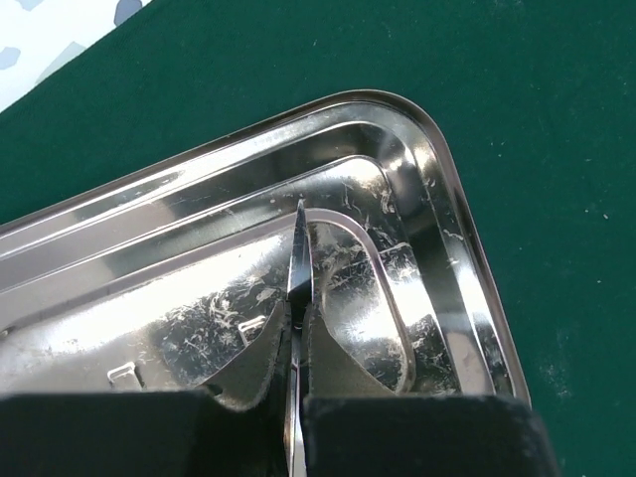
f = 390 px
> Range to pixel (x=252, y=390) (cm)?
Close to 6.9 centimeters.
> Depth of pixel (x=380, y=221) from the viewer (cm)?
That's 15.1 centimeters.
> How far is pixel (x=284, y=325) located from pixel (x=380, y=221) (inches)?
About 2.4 inches apart.
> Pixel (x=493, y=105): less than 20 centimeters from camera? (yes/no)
Yes.
